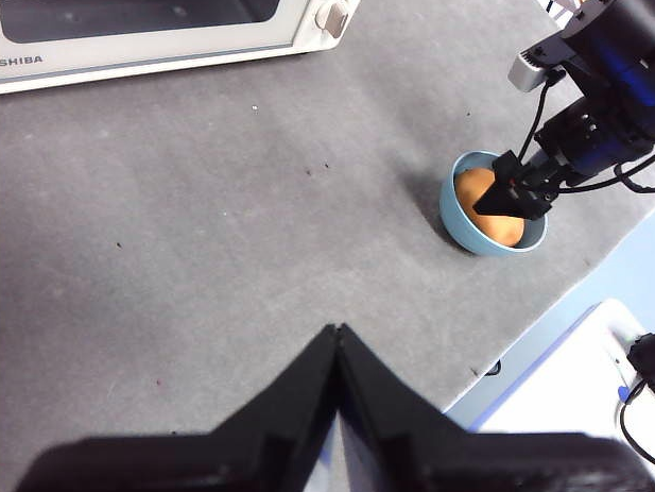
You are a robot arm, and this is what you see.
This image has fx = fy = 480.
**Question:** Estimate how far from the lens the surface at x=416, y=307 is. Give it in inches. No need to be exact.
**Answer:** 18 inches.

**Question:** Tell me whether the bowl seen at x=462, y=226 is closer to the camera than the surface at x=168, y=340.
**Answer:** No.

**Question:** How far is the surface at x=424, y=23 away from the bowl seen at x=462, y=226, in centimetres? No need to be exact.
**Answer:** 35 centimetres.

